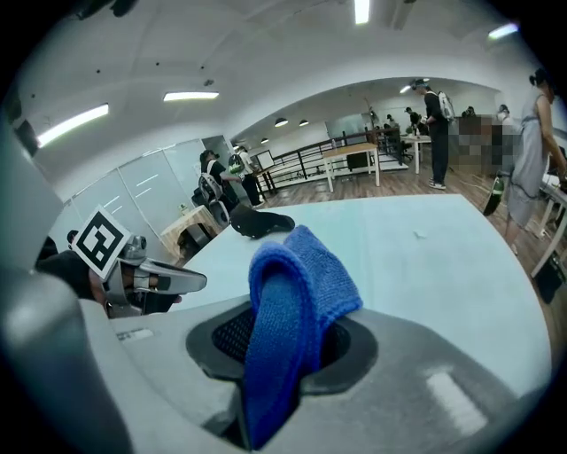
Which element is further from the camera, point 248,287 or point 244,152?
point 244,152

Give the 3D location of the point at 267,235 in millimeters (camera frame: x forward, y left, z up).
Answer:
(533, 73, -29)

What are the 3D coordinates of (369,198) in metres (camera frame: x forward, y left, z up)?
(0.509, -0.364, 0.130)

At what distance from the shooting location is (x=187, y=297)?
1.176ft

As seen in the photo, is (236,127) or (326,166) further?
(236,127)

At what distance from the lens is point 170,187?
7.439 ft

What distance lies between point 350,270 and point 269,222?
0.30m

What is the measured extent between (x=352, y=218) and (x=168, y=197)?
3.31 metres

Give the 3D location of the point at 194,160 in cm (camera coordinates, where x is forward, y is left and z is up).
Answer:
(268.7, 221.8, 165.2)

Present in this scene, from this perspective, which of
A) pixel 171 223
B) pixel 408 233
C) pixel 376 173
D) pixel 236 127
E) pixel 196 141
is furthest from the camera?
pixel 236 127

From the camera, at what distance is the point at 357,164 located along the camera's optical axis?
308.3 cm

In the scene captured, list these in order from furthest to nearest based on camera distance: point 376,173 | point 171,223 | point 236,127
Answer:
point 236,127, point 171,223, point 376,173

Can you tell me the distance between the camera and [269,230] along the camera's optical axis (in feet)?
1.83

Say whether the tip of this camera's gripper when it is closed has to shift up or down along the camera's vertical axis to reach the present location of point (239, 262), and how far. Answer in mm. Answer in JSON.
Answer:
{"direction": "down", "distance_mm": 64}

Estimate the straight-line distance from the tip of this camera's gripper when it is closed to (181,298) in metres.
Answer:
0.20

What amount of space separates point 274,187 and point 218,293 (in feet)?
11.71

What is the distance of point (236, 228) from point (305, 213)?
298mm

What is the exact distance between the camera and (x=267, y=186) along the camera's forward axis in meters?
3.96

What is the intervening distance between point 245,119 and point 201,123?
1.22 meters

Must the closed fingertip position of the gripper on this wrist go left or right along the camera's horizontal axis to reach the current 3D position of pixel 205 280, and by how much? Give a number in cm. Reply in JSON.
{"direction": "left", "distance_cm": 12.0}

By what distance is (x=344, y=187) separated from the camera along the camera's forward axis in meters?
2.48

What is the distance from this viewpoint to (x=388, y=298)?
0.19m

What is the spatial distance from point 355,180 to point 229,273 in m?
3.04

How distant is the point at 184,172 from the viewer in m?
2.51

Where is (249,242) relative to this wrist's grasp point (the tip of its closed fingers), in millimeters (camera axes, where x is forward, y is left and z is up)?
(427, 140, -5)

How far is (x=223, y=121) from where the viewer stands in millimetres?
3219

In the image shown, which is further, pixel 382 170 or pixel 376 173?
pixel 382 170
